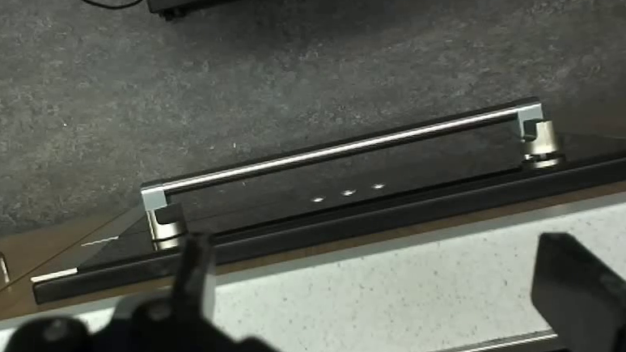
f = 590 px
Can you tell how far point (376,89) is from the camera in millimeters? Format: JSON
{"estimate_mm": 1243}
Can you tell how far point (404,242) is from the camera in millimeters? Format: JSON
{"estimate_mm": 367}
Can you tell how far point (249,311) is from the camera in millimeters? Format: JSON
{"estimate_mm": 365}
